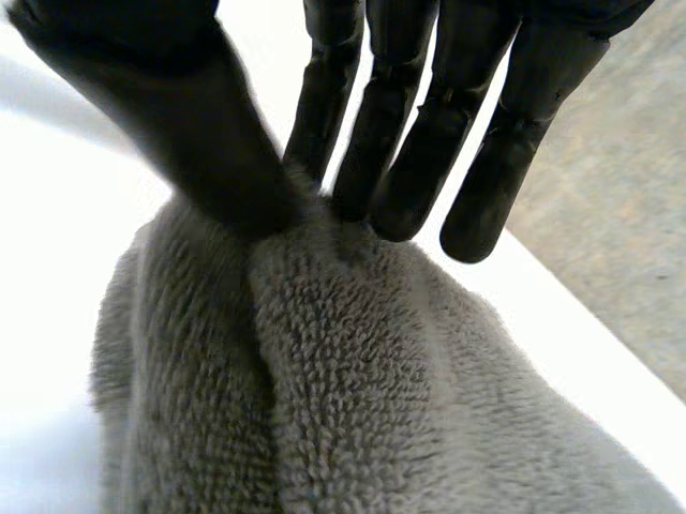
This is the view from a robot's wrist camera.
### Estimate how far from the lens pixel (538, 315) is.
51 centimetres.

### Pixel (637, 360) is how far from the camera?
About 56 centimetres from the camera.

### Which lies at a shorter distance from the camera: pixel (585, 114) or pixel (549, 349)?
It's pixel (549, 349).

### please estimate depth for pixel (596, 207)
Approximately 67 centimetres.

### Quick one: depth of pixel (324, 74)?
The depth is 13 centimetres.

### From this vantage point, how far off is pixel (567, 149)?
Looks like 73 centimetres.

